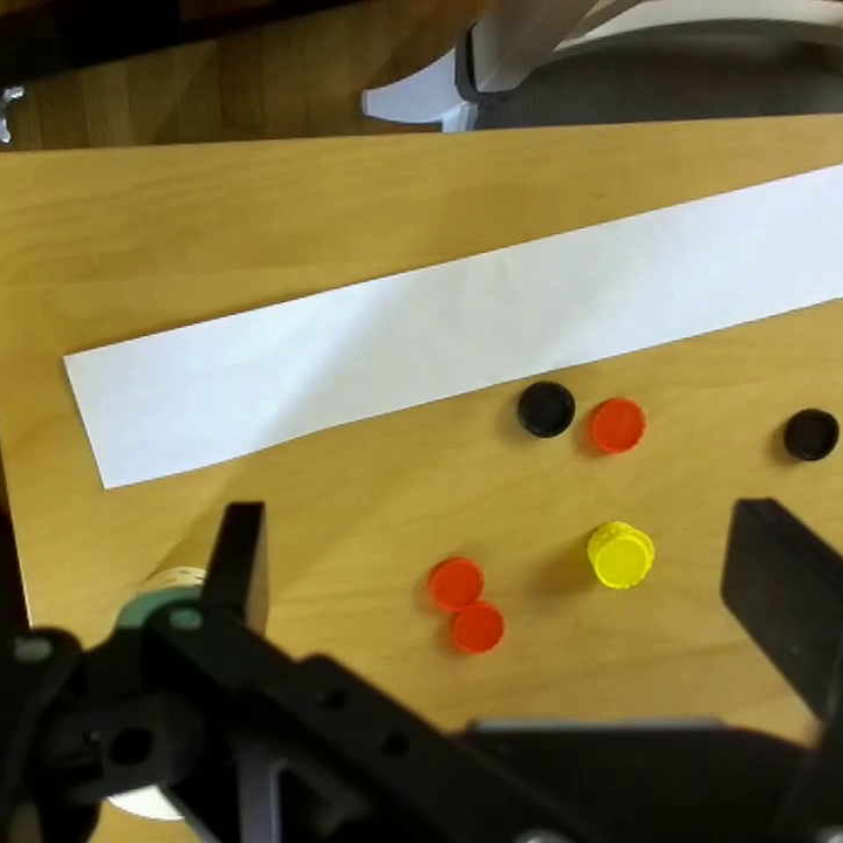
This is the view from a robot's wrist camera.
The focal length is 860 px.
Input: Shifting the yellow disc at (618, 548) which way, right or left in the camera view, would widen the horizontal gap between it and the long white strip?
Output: Right.
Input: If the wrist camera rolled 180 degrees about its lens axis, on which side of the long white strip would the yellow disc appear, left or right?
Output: Left.
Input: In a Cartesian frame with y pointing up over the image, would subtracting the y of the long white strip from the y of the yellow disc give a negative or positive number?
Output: Negative.
